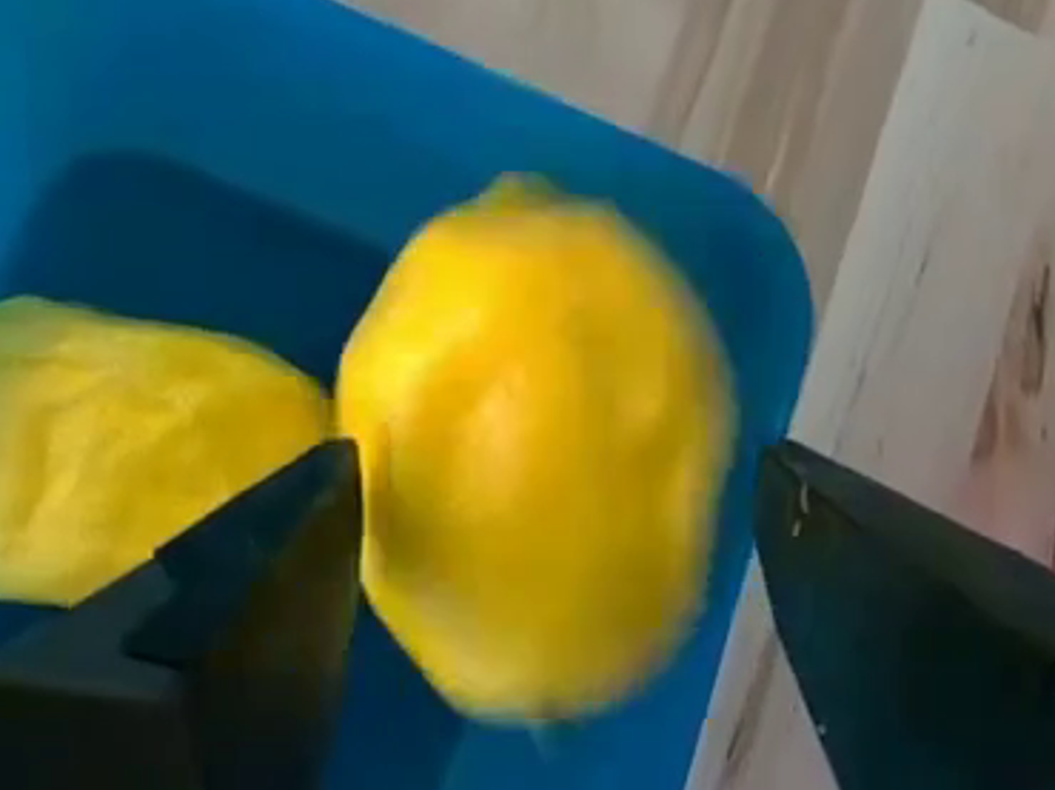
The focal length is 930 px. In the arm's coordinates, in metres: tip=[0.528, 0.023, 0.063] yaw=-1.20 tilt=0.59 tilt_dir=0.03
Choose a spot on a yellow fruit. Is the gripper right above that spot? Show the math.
Yellow fruit: pixel (537, 477)
Going straight down, the gripper lands at: (570, 488)
Gap right in the picture ~ -0.005 m
Gap up in the picture ~ 0.002 m
Picture right, in the arm's axes = (cos(yaw), sin(yaw)) = (cos(-1.20), sin(-1.20)) = (0.362, -0.932)
Picture up, in the arm's axes = (-sin(yaw), cos(yaw)) = (0.932, 0.362)
Move = gap right * picture right + gap up * picture up = -0.005 * (0.362, -0.932) + 0.002 * (0.932, 0.362) = (0.000, 0.005) m
Target = tip + move = (0.528, 0.023) + (0.000, 0.005) = (0.528, 0.028) m
Length of the move = sqrt(0.000**2 + 0.005**2) = 0.005 m
Lined up (within 0.02 m)? 0.005 < 0.02, so yes
